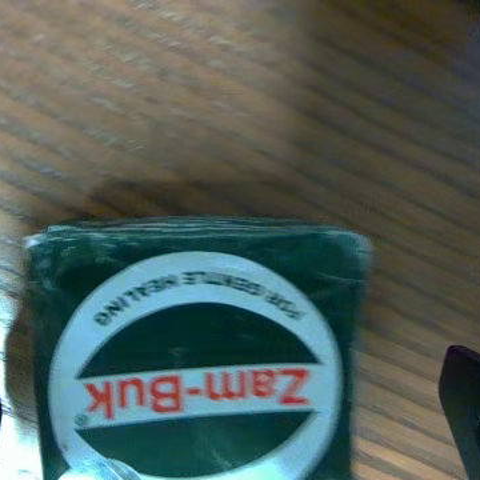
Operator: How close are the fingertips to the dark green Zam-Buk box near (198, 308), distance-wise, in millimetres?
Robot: 26 millimetres
